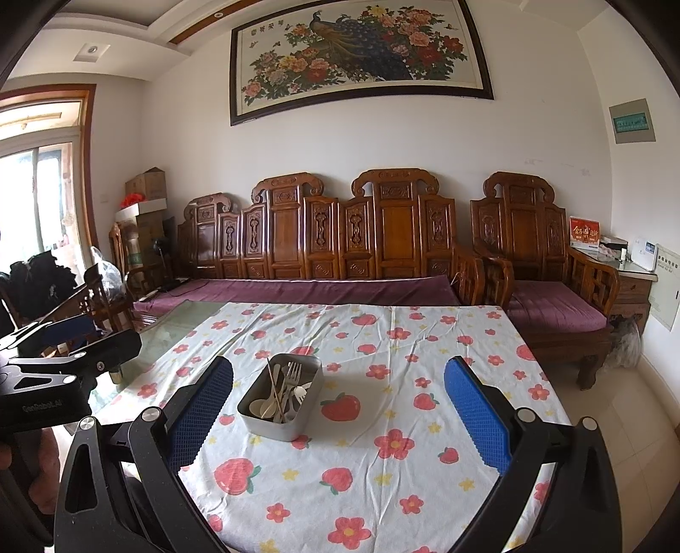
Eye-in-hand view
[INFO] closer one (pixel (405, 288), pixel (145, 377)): pixel (145, 377)
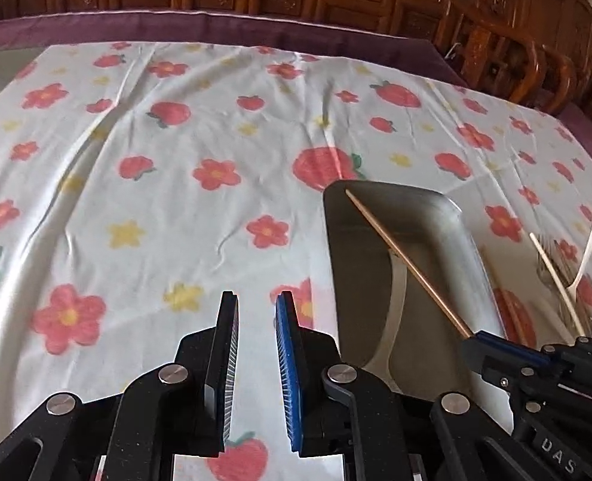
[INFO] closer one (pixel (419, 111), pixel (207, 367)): pixel (207, 367)
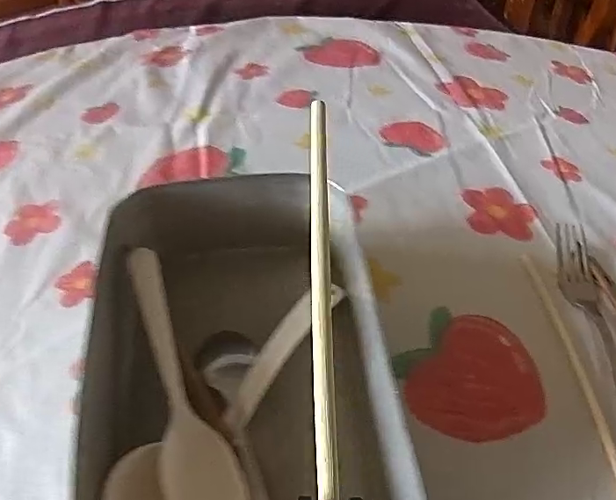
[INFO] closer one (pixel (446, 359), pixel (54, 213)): pixel (446, 359)
